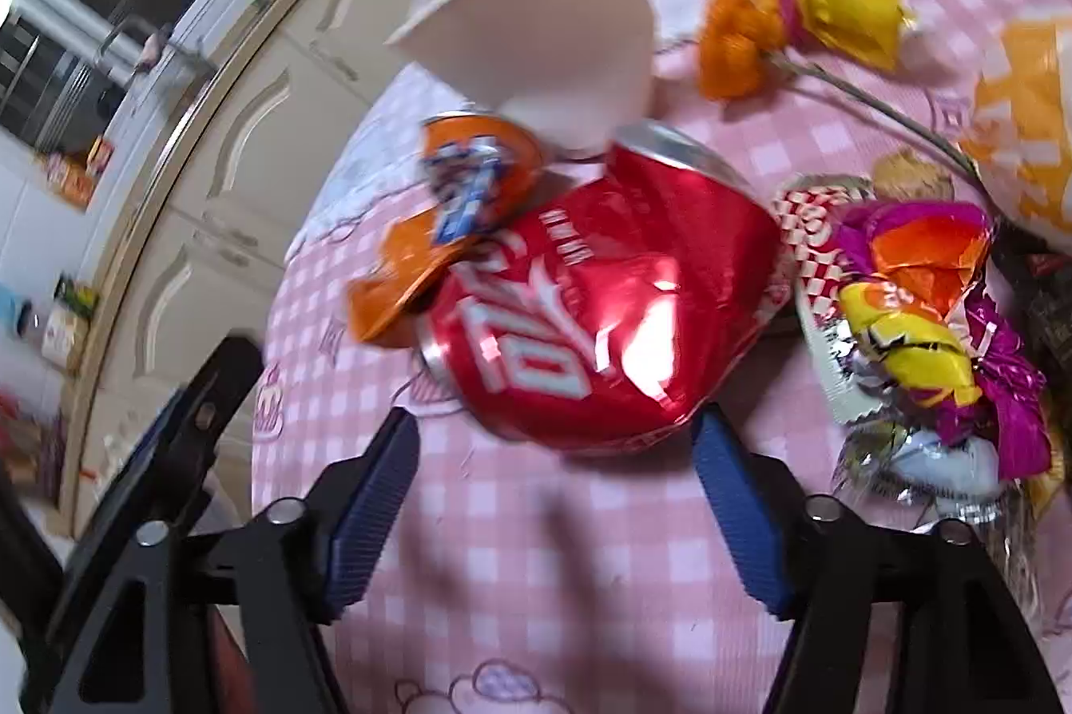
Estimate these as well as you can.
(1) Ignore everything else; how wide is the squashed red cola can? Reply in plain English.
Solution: The width of the squashed red cola can is 3.4 inches.
